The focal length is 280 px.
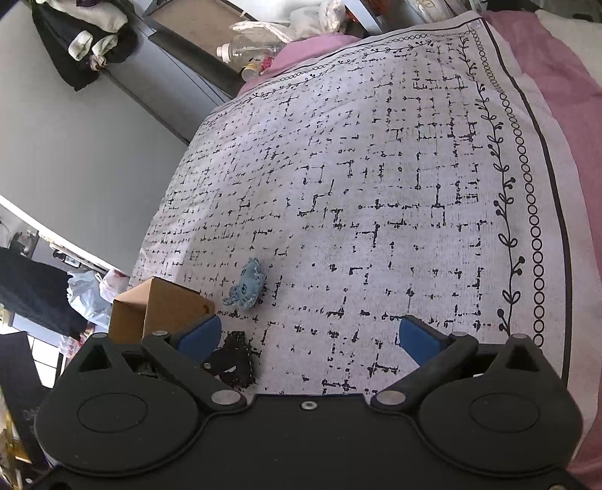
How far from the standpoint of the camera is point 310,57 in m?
0.585

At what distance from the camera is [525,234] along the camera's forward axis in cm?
18.6

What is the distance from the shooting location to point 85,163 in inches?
42.91

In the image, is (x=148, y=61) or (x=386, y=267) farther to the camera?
(x=148, y=61)

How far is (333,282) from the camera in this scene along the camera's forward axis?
0.265 m

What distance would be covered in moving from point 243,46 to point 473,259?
35.49 inches

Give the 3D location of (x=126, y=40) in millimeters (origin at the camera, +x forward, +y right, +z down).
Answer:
(847, -880, -997)

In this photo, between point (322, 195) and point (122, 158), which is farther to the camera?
point (122, 158)

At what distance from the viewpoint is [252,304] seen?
28.3cm

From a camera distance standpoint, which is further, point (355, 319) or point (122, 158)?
point (122, 158)

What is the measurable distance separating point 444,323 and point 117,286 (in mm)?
1572

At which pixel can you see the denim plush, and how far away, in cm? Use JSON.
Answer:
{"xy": [246, 284], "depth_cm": 29.4}

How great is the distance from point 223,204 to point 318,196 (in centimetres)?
19.8

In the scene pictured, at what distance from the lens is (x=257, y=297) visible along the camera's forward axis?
285 millimetres

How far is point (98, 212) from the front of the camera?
1179 millimetres

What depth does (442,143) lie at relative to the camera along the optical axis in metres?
0.264

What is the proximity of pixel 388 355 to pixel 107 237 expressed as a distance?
1547 mm

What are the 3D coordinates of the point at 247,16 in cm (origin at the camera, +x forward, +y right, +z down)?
(82.6, -25.3, -93.9)
